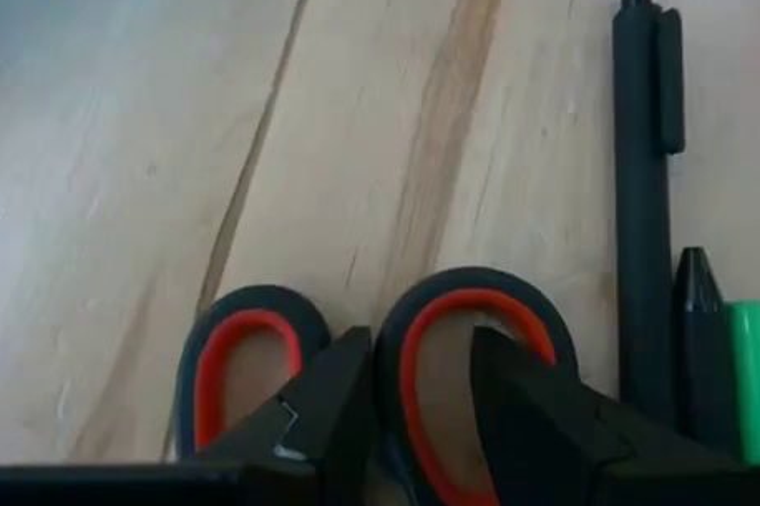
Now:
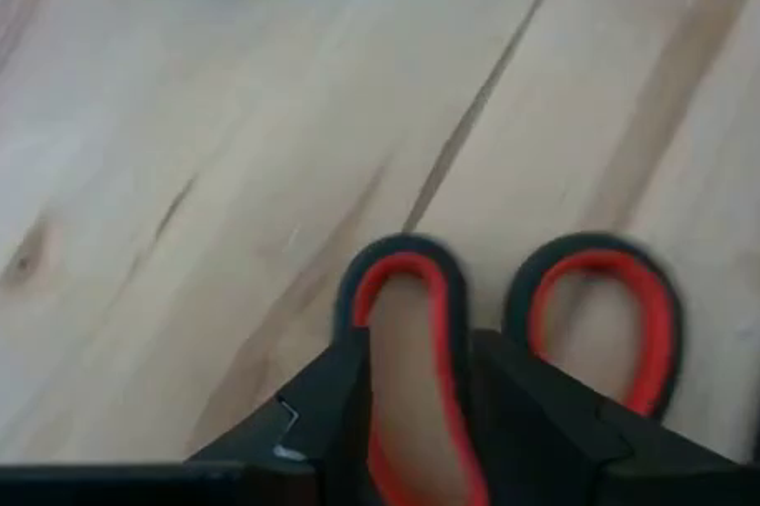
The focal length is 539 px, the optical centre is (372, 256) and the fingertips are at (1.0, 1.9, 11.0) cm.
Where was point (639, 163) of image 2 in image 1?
[427, 207]
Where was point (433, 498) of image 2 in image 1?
out of view
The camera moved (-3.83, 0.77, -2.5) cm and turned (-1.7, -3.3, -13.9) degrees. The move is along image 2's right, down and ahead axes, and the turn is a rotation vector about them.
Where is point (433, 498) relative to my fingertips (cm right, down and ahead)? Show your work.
In image 1: out of view, so can't triangulate
Depth ~ 11.9 cm
Right of the camera = (x - centre x) * depth / focal length = (433 - 372) * 11.9 / 539 = 1.3 cm
Down from the camera = (y - centre y) * depth / focal length = (498 - 256) * 11.9 / 539 = 5.3 cm
Offset = (right, down, depth) - fingertips = (1.3, 5.3, 11.9) - (1.0, 1.9, 11.0) = (0.3, 3.4, 0.9) cm
Between the fingers? no
